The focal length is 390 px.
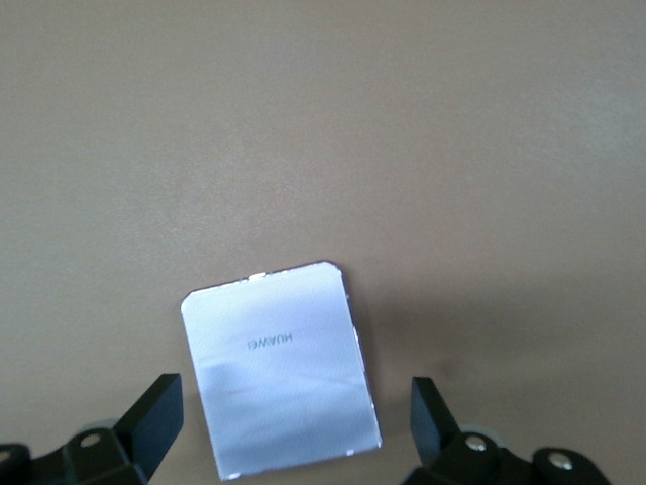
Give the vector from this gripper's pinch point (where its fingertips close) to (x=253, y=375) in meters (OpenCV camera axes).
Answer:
(-0.021, -0.002, 0.007)

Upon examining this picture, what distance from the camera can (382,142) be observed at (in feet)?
0.63

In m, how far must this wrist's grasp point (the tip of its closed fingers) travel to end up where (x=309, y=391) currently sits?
0.009

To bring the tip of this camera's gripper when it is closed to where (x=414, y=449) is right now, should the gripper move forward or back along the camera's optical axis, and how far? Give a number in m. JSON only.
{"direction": "forward", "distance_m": 0.021}

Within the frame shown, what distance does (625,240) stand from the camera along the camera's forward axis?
0.19m

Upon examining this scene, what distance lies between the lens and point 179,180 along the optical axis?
0.631 feet

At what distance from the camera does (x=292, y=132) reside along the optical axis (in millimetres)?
193

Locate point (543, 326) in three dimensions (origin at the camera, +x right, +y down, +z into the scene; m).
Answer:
(0.105, 0.040, 0.187)

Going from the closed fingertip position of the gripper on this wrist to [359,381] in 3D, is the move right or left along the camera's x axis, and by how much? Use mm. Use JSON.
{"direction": "right", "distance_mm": 26}

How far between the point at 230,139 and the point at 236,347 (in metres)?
0.10

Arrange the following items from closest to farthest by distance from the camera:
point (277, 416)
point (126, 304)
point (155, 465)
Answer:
point (155, 465), point (277, 416), point (126, 304)

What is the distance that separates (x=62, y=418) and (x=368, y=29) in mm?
244

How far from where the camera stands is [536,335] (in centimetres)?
18.7

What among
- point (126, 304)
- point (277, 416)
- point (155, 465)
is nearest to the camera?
point (155, 465)

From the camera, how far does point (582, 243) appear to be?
189 mm

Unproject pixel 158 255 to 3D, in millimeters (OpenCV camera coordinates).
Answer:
(-82, 5, 191)

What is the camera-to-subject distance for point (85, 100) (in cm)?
19.5

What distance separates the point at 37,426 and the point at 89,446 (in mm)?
120

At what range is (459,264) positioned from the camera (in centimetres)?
18.9

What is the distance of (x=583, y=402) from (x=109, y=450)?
0.655 ft

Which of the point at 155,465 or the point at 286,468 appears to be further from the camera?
the point at 286,468

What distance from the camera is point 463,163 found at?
19.1 cm

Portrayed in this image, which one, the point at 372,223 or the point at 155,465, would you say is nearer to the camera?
the point at 155,465

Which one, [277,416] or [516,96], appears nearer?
[277,416]

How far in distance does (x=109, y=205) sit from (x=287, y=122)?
0.10 meters

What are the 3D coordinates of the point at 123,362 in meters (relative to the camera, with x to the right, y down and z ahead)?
(-0.098, 0.057, 0.189)

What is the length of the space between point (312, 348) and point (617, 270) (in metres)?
0.15
